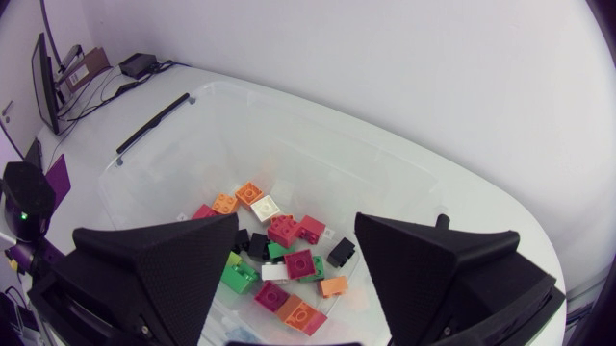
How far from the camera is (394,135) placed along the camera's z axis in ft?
1.446

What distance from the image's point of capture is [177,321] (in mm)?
49

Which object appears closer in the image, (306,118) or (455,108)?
(306,118)

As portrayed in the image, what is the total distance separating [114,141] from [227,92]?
1.527ft

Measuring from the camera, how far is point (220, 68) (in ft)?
1.990

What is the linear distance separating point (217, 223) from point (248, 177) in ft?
0.773

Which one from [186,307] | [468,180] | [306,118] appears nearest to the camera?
[186,307]

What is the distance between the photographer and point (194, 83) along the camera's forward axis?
1.921 feet

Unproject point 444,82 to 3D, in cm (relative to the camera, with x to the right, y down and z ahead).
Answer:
(26.4, -14.6, 31.7)

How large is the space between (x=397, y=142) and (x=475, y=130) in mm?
177

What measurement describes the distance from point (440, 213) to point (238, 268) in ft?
0.689

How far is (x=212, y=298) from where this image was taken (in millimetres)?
77

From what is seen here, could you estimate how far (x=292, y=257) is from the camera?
24.5 centimetres

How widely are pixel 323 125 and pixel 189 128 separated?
15.8 centimetres

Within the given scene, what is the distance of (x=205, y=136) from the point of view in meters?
0.261

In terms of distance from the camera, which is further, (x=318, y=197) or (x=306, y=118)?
(x=318, y=197)

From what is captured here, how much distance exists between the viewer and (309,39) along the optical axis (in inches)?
16.07

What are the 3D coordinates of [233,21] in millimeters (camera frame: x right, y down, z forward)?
(-168, -358, 456)

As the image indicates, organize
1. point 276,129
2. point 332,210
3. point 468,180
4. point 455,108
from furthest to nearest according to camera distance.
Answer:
point 468,180 → point 455,108 → point 332,210 → point 276,129

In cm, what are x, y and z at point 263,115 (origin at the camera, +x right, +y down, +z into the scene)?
(-3.8, -4.9, 22.5)

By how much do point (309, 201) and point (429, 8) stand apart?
0.361 metres

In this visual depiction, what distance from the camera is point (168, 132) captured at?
21.2 cm

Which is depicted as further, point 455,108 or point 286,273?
point 455,108
